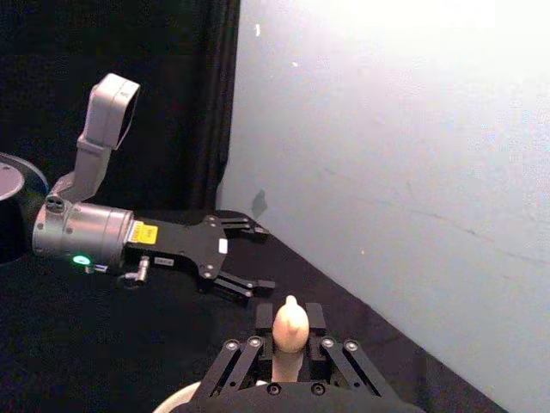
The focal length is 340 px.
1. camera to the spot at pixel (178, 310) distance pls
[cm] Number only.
44.8
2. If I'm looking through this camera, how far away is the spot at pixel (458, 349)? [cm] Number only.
43.4
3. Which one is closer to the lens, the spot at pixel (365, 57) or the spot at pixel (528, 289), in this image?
spot at pixel (528, 289)
